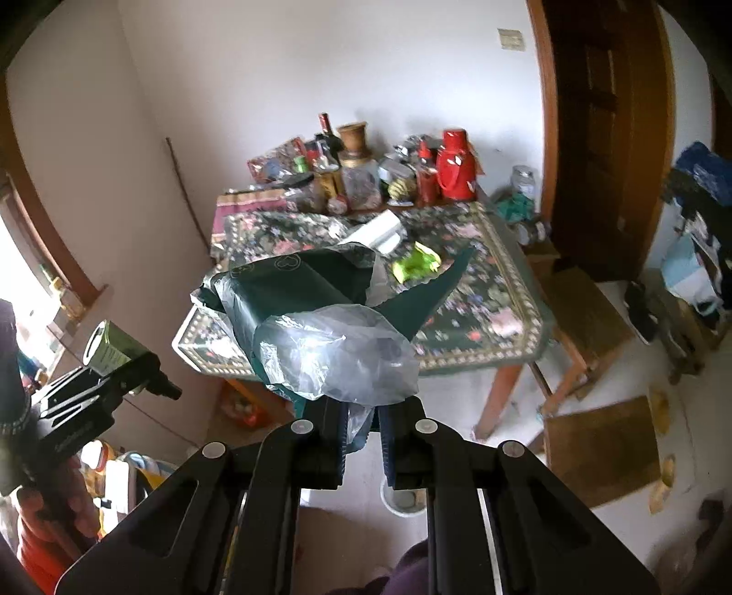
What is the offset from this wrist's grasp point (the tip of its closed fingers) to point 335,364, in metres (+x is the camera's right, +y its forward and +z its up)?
(-0.009, -0.037, 0.016)

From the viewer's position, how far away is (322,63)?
2.270 ft

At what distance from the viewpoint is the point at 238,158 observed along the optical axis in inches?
37.80

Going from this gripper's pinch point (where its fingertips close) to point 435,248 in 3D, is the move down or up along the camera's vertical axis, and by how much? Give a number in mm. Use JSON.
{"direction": "up", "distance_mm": 148}

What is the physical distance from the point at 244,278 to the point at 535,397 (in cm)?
117.7

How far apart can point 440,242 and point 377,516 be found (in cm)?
90.8

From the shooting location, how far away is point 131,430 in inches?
25.62

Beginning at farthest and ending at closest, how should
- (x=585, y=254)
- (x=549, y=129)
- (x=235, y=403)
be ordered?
(x=585, y=254), (x=235, y=403), (x=549, y=129)

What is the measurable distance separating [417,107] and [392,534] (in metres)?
1.47

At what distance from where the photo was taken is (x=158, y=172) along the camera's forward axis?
88.5 centimetres

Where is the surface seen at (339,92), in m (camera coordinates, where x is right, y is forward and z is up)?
(-0.062, 0.771, 0.721)

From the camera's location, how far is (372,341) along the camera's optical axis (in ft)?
0.31

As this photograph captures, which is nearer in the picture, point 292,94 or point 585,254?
point 292,94

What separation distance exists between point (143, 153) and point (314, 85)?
2.430 ft

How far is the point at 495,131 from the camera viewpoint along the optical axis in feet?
2.60

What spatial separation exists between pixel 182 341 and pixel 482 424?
0.88 metres

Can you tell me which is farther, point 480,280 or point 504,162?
point 504,162

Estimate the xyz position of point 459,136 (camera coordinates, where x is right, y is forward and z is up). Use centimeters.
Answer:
(24.1, 55.6, 39.7)

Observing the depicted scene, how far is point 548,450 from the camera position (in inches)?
17.70

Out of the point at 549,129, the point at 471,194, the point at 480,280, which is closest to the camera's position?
the point at 480,280

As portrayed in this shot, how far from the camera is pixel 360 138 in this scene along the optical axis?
25.34 inches

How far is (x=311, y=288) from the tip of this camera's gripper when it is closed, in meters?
0.05

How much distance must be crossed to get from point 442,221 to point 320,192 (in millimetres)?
352

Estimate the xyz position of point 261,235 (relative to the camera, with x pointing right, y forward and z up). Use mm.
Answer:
(-259, 712, 181)

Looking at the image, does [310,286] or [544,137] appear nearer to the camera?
[310,286]

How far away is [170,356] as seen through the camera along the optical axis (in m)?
0.94

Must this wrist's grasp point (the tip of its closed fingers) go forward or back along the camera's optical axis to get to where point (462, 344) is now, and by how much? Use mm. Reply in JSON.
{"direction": "forward", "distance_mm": 284}
